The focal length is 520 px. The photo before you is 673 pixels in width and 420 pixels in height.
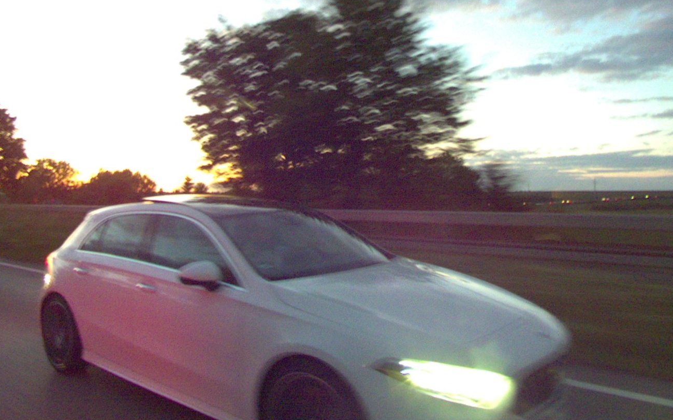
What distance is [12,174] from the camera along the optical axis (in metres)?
52.7

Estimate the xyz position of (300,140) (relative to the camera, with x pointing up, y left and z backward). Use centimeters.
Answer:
(340, 181, -2585)

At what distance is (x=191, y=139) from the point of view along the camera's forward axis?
28.2m

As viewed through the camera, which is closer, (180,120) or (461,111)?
(461,111)

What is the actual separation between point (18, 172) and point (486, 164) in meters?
55.9

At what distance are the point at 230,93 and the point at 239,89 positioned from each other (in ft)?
8.90

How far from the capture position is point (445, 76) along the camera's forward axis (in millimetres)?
19806

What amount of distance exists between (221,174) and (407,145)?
13717 millimetres

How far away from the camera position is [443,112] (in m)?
19.9

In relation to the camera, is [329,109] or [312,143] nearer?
[329,109]

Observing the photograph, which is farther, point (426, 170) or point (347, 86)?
point (426, 170)

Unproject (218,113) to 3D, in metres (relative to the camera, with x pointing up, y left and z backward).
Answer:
(4.70, 5.89, -25.23)

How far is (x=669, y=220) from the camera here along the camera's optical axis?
22.2 feet

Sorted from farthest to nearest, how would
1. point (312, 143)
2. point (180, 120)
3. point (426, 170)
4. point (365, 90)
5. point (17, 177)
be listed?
point (17, 177) > point (180, 120) > point (312, 143) > point (365, 90) > point (426, 170)

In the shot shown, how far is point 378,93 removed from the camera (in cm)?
2075

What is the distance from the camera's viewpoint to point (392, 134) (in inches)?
775

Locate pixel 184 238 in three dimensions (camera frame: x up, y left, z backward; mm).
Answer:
(-296, 1623, -5408)

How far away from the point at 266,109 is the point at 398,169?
24.2ft

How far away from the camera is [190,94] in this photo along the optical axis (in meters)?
27.0

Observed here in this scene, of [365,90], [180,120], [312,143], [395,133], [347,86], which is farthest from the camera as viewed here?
[180,120]

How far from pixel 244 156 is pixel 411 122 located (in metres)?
9.59

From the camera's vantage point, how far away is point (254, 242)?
4906 mm

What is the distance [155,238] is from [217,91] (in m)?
20.5
